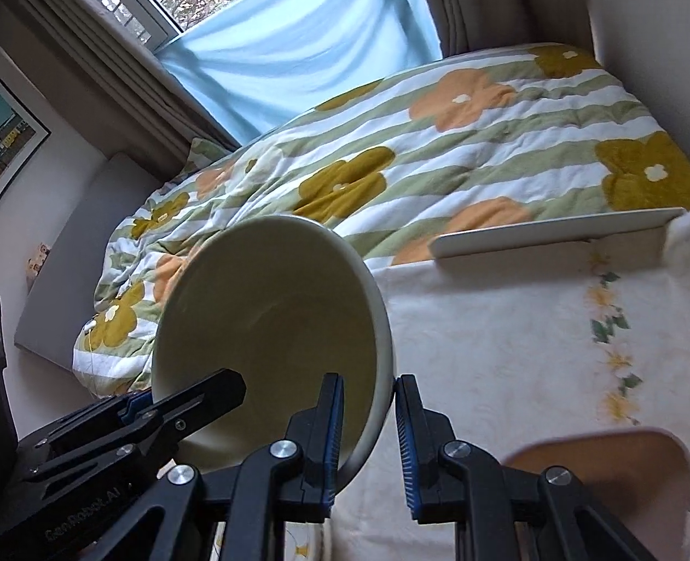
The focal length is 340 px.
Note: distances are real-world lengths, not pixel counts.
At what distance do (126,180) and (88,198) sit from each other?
236 millimetres

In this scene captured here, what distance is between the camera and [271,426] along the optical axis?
0.158m

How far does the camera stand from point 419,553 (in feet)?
0.630

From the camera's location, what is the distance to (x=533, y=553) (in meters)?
0.047

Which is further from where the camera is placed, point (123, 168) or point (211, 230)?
point (123, 168)

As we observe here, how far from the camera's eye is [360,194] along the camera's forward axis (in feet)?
2.454

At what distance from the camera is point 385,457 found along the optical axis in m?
0.253

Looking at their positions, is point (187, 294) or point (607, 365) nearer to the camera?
point (187, 294)

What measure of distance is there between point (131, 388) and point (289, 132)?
3.181ft

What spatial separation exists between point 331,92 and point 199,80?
64.3 cm

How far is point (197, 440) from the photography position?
0.132 metres

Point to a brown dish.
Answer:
[612,474]

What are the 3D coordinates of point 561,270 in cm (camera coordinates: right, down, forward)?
(19.4, -1.2, 25.9)

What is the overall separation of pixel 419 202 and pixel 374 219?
3.79 inches

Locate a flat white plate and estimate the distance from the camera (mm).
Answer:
[557, 233], 258 mm

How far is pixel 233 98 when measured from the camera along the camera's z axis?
137.8cm

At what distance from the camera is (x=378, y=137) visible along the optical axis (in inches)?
33.34

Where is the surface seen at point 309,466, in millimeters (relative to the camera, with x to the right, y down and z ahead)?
(-9, 45, 73)
